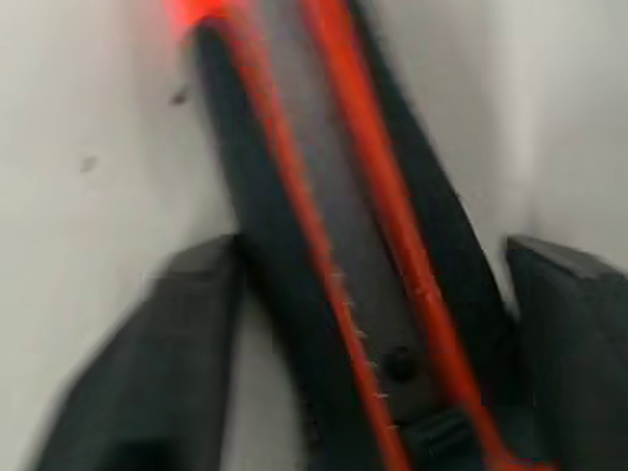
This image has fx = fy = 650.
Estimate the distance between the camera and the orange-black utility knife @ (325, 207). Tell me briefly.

94 millimeters from the camera.

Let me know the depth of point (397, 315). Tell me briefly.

Close to 92 millimeters.

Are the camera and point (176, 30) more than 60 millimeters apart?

yes

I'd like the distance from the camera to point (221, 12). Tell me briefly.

Looks like 96 millimeters.

